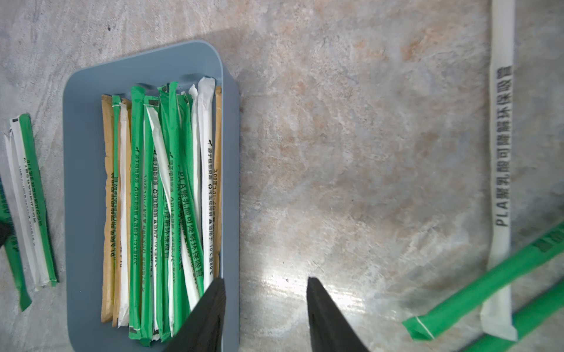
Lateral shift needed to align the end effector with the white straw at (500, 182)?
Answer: 14.4 centimeters right
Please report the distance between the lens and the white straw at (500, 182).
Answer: around 12.4 centimeters
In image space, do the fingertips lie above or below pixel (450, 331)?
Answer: above
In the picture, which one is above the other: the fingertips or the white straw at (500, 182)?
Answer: the white straw at (500, 182)
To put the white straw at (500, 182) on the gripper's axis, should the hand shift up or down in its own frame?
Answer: up
